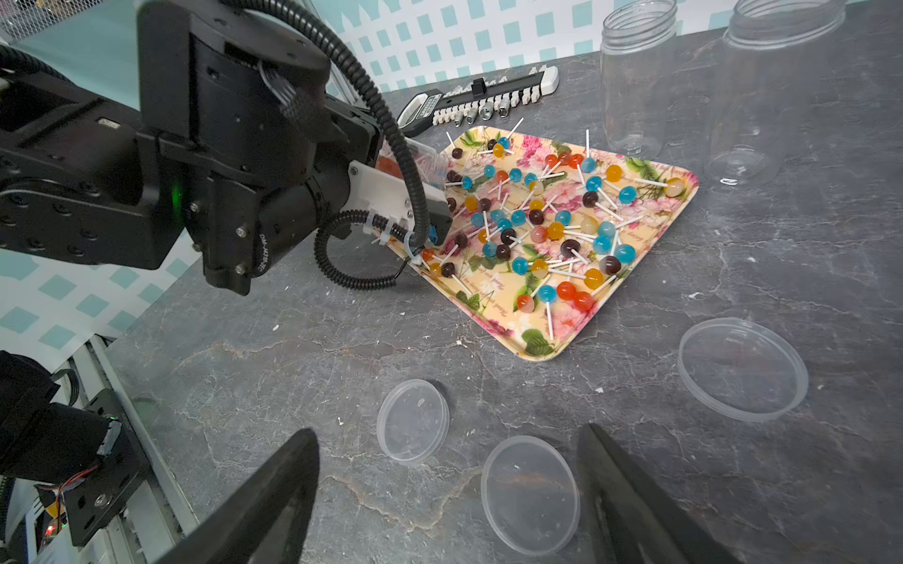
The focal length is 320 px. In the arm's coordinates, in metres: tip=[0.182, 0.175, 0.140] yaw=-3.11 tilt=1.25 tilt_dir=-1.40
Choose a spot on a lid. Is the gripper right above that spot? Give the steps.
Lid: pixel (741, 369)
Going straight down, the gripper lands at: (529, 522)
Error right in the image ≈ 0.135 m
Error up in the image ≈ 0.062 m
Image right, in the arm's axes = (cos(yaw), sin(yaw)) = (cos(-3.11), sin(-3.11)) = (-1.000, -0.032)
Image up, in the arm's axes = (-sin(yaw), cos(yaw)) = (0.032, -1.000)
Move = error right × image right + error up × image up = 0.135 × (-1.000, -0.032) + 0.062 × (0.032, -1.000) = (-0.133, -0.066) m
New position = tip + move = (0.182, 0.175) + (-0.133, -0.066) = (0.049, 0.109) m
Distance to move = √((-0.133)² + (-0.066)²) = 0.148 m
Lined up (within 0.02 m)? 0.148 ≥ 0.02, so no
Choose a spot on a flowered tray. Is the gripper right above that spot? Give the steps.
Flowered tray: pixel (496, 285)
Going straight down, the gripper lands at: (529, 522)
Error right in the image ≈ 0.000 m
Error up in the image ≈ 0.164 m
Image right, in the arm's axes = (cos(yaw), sin(yaw)) = (cos(-3.11), sin(-3.11)) = (-1.000, -0.032)
Image up, in the arm's axes = (-sin(yaw), cos(yaw)) = (0.032, -1.000)
Move = error right × image right + error up × image up = 0.000 × (-1.000, -0.032) + 0.164 × (0.032, -1.000) = (0.005, -0.164) m
New position = tip + move = (0.182, 0.175) + (0.005, -0.164) = (0.187, 0.011) m
Distance to move = √(0.005² + (-0.164)²) = 0.164 m
Lined up (within 0.02 m)? 0.164 ≥ 0.02, so no
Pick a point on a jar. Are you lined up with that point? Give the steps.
Jar: pixel (776, 40)
Going straight down, the gripper lands at: (529, 522)
Error right in the image ≈ 0.210 m
Error up in the image ≈ 0.206 m
Image right, in the arm's axes = (cos(yaw), sin(yaw)) = (cos(-3.11), sin(-3.11)) = (-1.000, -0.032)
Image up, in the arm's axes = (-sin(yaw), cos(yaw)) = (0.032, -1.000)
Move = error right × image right + error up × image up = 0.210 × (-1.000, -0.032) + 0.206 × (0.032, -1.000) = (-0.203, -0.213) m
New position = tip + move = (0.182, 0.175) + (-0.203, -0.213) = (-0.021, -0.038) m
Distance to move = √((-0.203)² + (-0.213)²) = 0.294 m
Lined up (within 0.02 m)? 0.294 ≥ 0.02, so no
